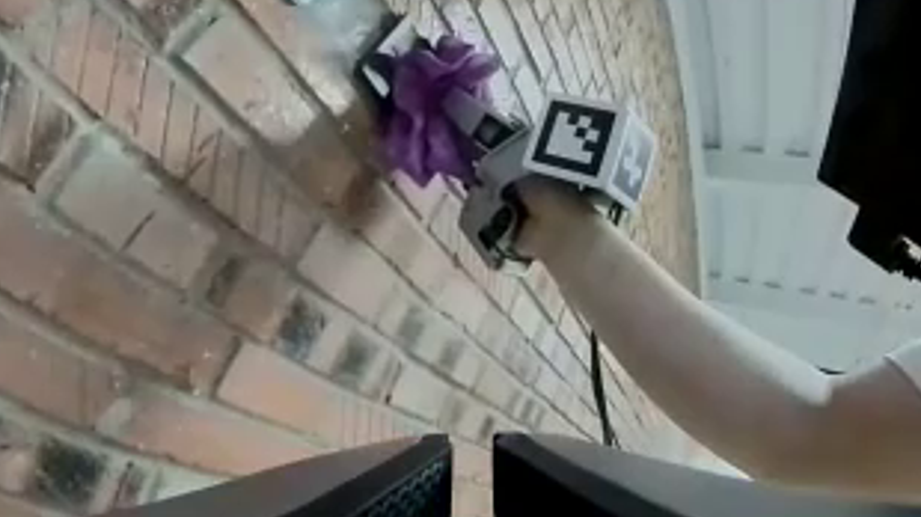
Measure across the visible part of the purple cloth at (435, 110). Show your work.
Actual size ≈ 15.3 cm
Edges: (420, 185), (451, 37)
Size in pixels = sqrt((451 - 420)^2 + (185 - 37)^2) = 151 px
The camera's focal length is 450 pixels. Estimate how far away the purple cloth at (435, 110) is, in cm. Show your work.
Distance = focal length * actual size / size in pixels = 450 * 15.3 / 151 = 45.6 cm
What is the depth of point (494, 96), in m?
0.578
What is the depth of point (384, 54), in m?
0.413
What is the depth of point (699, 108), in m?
2.002
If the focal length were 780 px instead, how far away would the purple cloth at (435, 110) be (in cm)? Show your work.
Distance = focal length * actual size / size in pixels = 780 * 15.3 / 151 = 79.0 cm
